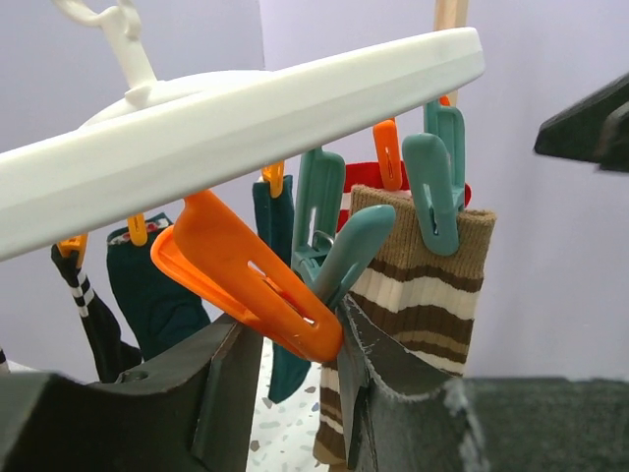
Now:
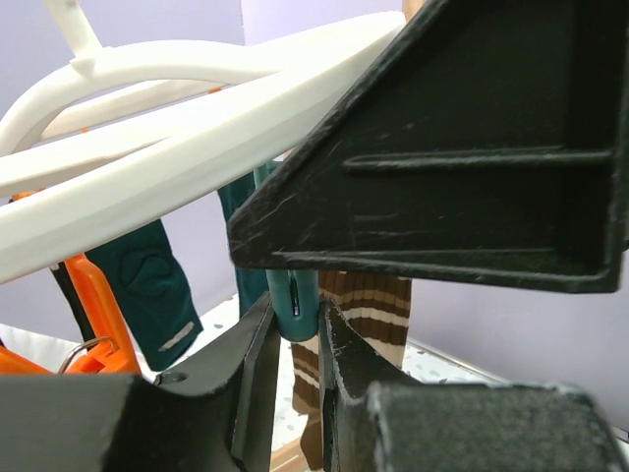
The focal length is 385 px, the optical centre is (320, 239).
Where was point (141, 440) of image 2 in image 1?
on the gripper
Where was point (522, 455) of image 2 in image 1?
on the gripper
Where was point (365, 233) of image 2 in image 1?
moved
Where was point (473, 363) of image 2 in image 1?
hidden
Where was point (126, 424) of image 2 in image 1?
on the gripper
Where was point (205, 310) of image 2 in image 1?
hidden
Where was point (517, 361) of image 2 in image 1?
hidden
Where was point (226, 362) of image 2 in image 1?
on the gripper
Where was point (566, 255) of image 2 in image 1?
moved
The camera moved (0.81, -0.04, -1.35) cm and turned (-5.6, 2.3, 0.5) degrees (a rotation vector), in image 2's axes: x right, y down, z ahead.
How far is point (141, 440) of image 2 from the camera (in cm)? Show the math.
Match in image 1: it moves with the camera, so can't triangulate
Depth ≈ 3.5 cm
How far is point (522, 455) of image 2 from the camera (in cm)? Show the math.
Match in image 1: it moves with the camera, so can't triangulate
Depth ≈ 3.0 cm
